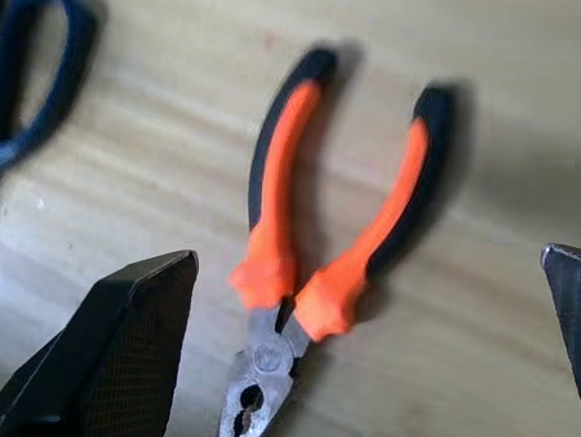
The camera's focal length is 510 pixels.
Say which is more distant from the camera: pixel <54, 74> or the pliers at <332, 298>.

Pixel <54, 74> is deeper.

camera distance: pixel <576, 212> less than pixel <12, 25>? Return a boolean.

True

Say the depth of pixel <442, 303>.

The camera is 6.6 inches from pixel <442, 303>.

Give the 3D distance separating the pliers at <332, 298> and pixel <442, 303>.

About 1.5 inches, straight-line.

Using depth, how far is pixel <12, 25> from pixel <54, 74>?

My estimate is 1.1 inches.

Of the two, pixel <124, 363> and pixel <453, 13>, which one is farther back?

The farther one is pixel <453, 13>.

